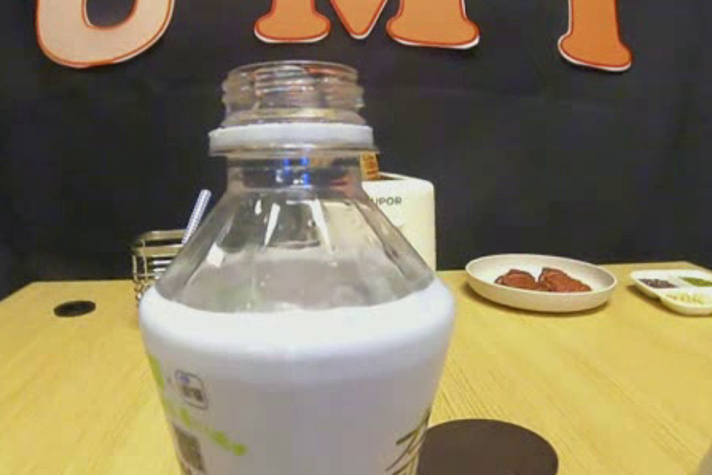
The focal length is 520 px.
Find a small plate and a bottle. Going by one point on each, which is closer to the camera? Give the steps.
Small plate: at (542, 302), depth ~ 52.1 cm
Bottle: at (295, 314), depth ~ 8.1 cm
Depths: 8.1 < 52.1
Closer to the camera: bottle
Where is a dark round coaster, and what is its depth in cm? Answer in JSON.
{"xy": [486, 458], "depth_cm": 28.7}
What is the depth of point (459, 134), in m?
0.738
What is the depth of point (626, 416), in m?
0.313
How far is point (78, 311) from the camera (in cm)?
56.8
